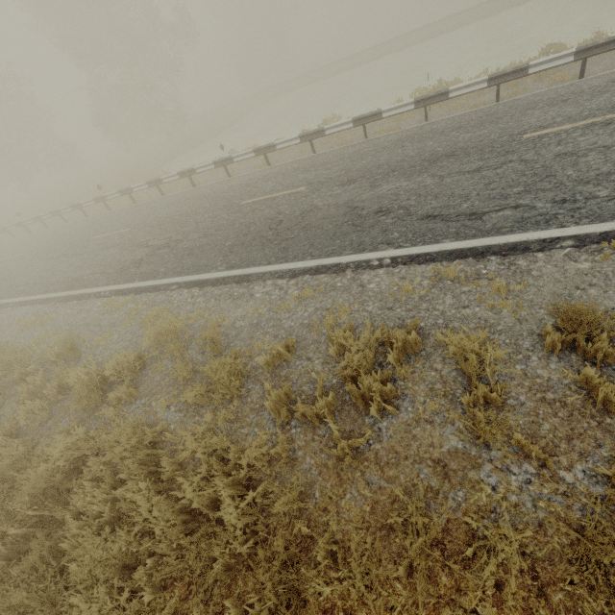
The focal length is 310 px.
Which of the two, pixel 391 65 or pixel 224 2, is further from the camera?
pixel 224 2

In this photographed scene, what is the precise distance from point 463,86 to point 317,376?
996 cm

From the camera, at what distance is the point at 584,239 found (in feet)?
13.7

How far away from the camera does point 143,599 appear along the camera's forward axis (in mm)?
2812

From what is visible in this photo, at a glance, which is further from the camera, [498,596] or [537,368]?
[537,368]

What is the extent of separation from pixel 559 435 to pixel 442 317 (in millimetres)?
1769

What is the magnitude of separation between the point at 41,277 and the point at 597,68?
19.1 meters

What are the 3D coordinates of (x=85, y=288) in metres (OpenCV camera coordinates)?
(-6.45, -0.54, 8.91)

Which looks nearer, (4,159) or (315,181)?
(315,181)

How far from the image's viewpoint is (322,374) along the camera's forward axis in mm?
3879

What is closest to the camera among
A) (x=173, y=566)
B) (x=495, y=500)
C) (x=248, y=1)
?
(x=495, y=500)

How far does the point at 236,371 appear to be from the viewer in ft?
13.8

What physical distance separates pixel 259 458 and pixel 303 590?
4.08ft

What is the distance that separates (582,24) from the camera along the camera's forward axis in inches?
637

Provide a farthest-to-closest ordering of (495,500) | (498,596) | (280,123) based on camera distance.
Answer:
(280,123) → (495,500) → (498,596)

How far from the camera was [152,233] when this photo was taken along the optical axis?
1043 cm

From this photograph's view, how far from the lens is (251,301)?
5.91 meters

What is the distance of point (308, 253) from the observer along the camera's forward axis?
6.18 meters

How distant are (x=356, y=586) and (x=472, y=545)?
1.00 meters

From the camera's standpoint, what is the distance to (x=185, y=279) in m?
7.21

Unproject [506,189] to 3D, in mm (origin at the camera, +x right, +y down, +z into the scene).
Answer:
(3528, -2083, 5441)
